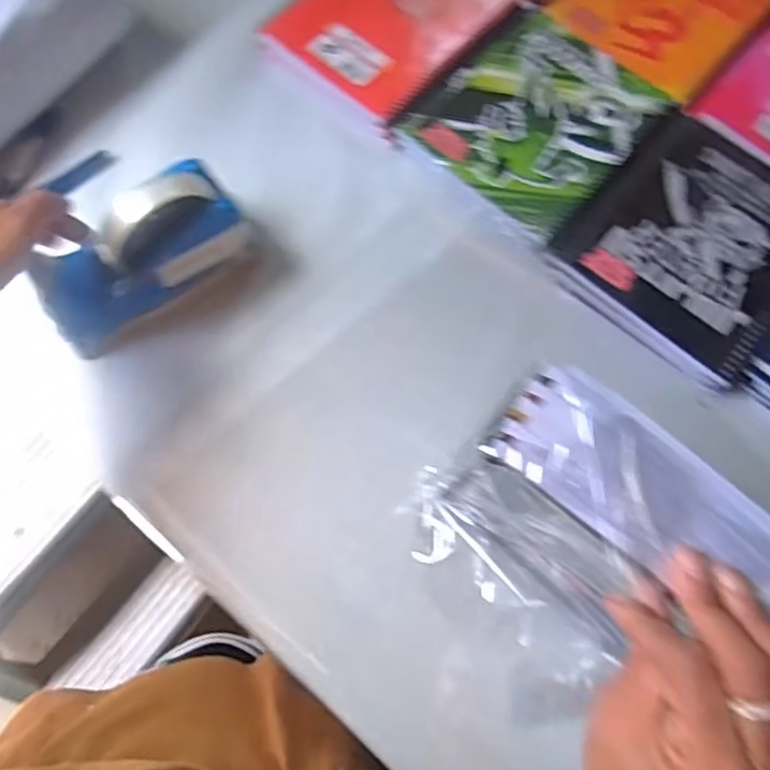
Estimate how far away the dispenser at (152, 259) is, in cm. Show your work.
Edges: (50, 320), (227, 192)
Real size ≈ 15.8 cm
Apparent size = √((227 − 50)² + (320 − 192)²) = 218 px
Focal length ≈ 670 px
Depth = focal length × real size / apparent size = 670 × 15.8 / 218 = 48.6 cm
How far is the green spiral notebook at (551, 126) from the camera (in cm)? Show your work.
Edges: (601, 49), (476, 192)
Real size ≈ 16.5 cm
Apparent size = √((601 − 476)² + (192 − 49)²) = 190 px
Depth = focal length × real size / apparent size = 670 × 16.5 / 190 = 58.2 cm
